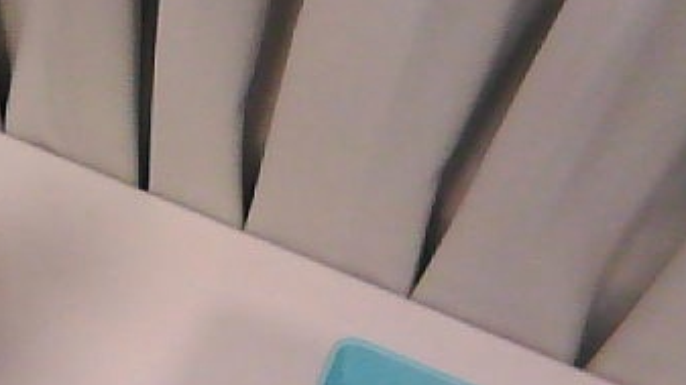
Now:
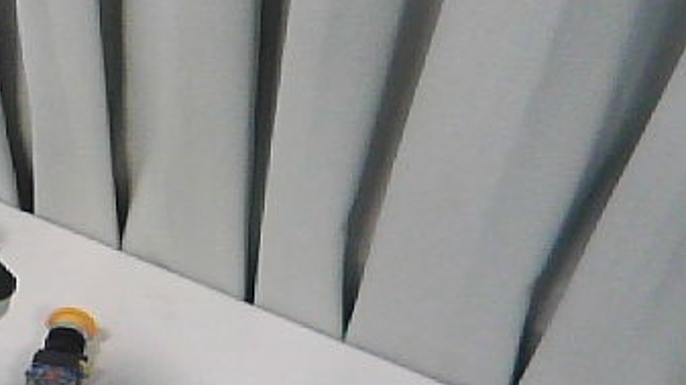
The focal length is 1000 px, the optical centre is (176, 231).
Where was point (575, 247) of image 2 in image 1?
[486, 131]
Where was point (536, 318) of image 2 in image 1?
[443, 205]
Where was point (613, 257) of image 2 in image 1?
[526, 143]
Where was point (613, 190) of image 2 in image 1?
[529, 68]
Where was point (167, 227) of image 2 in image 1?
[50, 108]
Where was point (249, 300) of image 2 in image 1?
[142, 186]
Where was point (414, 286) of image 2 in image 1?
[315, 173]
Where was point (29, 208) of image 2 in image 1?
out of view
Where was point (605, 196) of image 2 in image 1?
[520, 75]
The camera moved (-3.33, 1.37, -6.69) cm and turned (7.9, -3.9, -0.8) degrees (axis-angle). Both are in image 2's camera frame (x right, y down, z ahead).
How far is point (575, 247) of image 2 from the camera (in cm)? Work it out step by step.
Same point in image 1: (486, 131)
Lens distortion: small
Corrected for the turn = (486, 131) rotated by (-7.9, 3.9, 0.8) degrees = (561, 273)
Shift in y = 273 - 247 = 26 px
Pixels from centre = 273 - 231 = 42 px
Depth = (focal length * move down - pixels from centre * move ahead) / shift = (1000 * 1.37 - 42 * (-6.69)) / 26 = (1370 - (-280.98)) / 26 = 1650.98 / 26 = 63.5 cm
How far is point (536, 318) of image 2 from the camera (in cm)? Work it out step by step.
Same point in image 1: (443, 205)
Lens distortion: small
Corrected for the turn = (443, 205) rotated by (-7.9, 3.9, 0.8) degrees = (519, 349)
Shift in y = 349 - 318 = 31 px
Pixels from centre = 349 - 231 = 118 px
Depth = (focal length * move down - pixels from centre * move ahead) / shift = (1000 * 1.37 - 118 * (-6.69)) / 31 = (1370 - (-789.42)) / 31 = 2159.42 / 31 = 69.7 cm
